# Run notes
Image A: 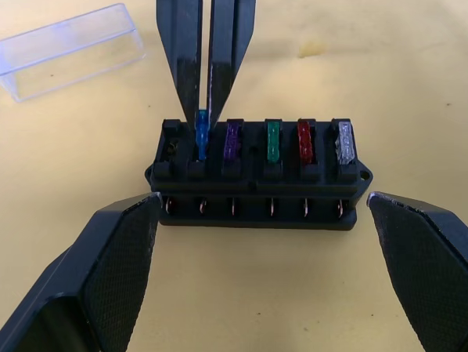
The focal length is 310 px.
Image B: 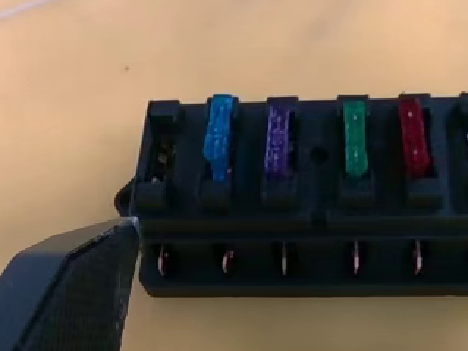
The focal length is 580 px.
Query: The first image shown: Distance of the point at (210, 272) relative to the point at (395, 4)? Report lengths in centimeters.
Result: approx. 22.3 cm
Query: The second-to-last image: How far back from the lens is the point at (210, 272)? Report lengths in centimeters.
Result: approx. 13.3 cm
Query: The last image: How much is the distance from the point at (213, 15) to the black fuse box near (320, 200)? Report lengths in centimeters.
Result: approx. 9.7 cm
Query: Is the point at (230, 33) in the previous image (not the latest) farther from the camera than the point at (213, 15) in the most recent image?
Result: no
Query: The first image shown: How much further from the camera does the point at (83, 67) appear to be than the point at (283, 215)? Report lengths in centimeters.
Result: approx. 7.1 cm
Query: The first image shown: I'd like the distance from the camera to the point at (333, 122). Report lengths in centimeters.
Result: approx. 13.3 cm
